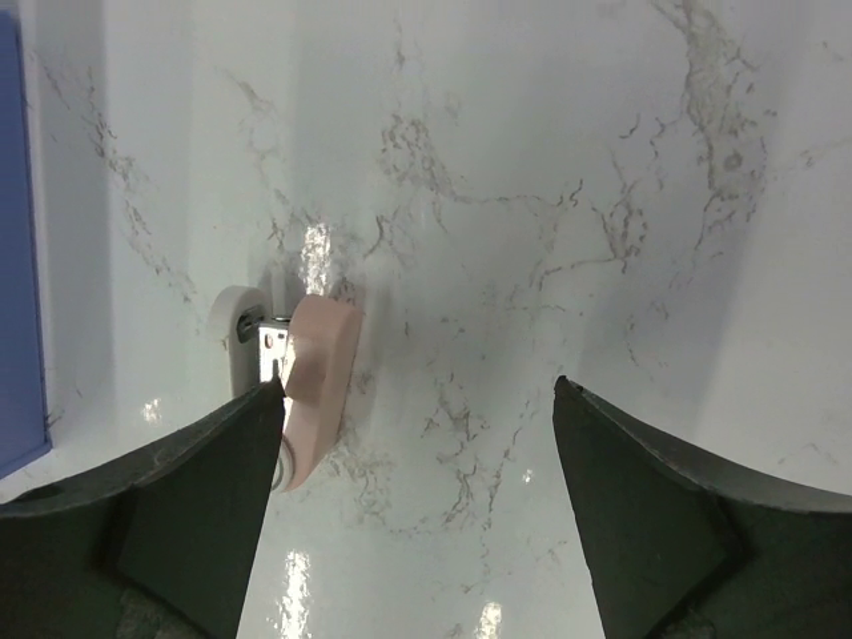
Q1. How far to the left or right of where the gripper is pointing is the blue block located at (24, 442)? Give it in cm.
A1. 15.7 centimeters left

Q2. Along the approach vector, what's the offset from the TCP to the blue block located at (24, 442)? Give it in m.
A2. 0.016 meters

